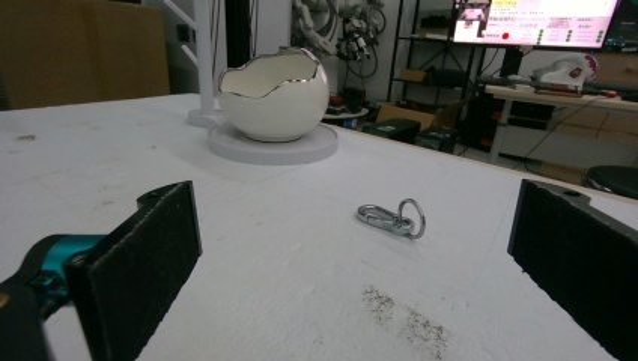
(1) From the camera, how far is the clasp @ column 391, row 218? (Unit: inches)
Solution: 10.2 inches
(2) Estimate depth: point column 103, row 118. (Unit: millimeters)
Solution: 500 millimeters
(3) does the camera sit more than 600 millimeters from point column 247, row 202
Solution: no
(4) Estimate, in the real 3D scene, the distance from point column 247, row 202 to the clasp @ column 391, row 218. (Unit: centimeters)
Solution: 12.1 centimeters
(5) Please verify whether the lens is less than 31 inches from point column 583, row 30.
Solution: no
